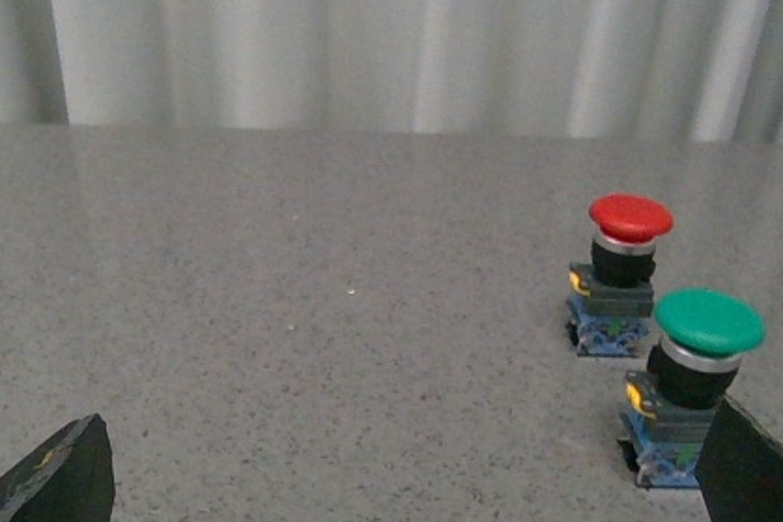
The approach depth from the fingertips to the green-capped button at (711, 322) is about 14.7 centimeters.
The approach depth from the fingertips to the red-capped button at (632, 219) is about 23.7 centimeters.
The arm's lateral step to align the jaws with the red-capped button at (632, 219) is 13.4 centimeters to the right.
The TCP must translate sideways to align with the green-capped button at (711, 322), by 13.0 centimeters to the right.
